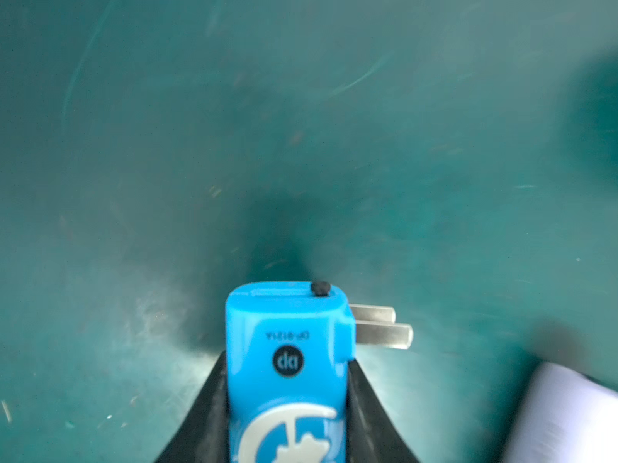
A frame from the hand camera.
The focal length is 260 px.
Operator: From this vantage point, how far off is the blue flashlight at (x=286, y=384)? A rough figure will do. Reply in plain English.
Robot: About 0.07 m.
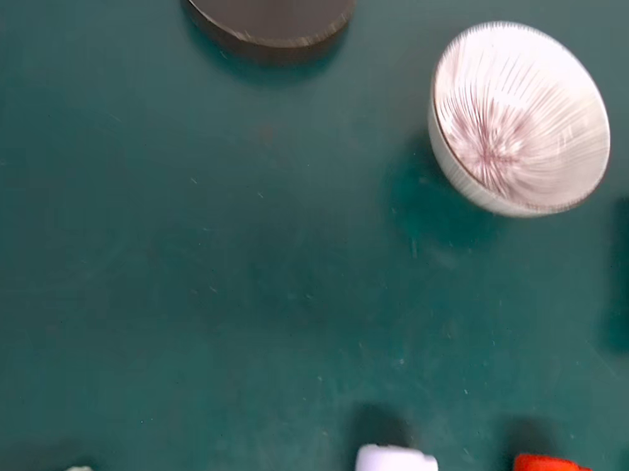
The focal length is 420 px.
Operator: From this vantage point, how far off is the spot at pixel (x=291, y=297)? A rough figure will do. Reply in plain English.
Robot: About 0.24 m.
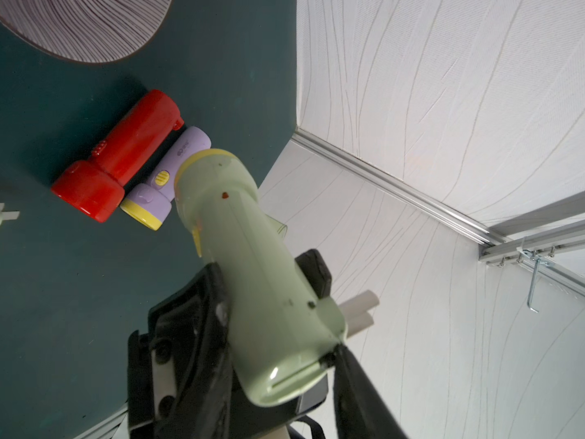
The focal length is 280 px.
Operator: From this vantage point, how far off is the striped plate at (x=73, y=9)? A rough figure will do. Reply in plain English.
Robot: About 0.15 m.
